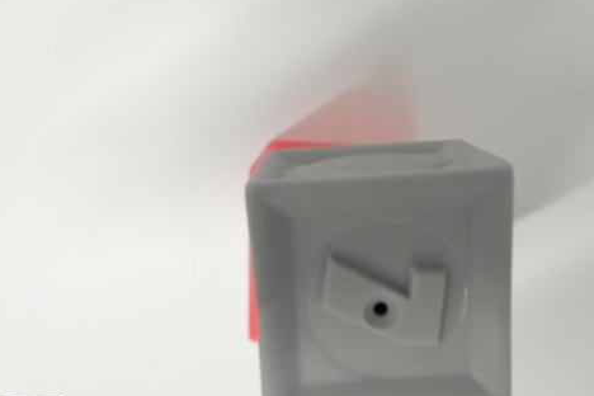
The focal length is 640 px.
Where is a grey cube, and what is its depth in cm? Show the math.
Pixel: (380, 240)
Endpoints: (256, 287), (509, 273)
Apparent size = √((509 - 256)² + (287 - 273)²) = 253 px
Physical size ≈ 5.2 cm
Distance from the camera = focal length × physical size / apparent size = 640 × 5.2 / 253 = 13.2 cm
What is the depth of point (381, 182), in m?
0.126
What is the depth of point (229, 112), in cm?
22.6
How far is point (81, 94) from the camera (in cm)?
22.5
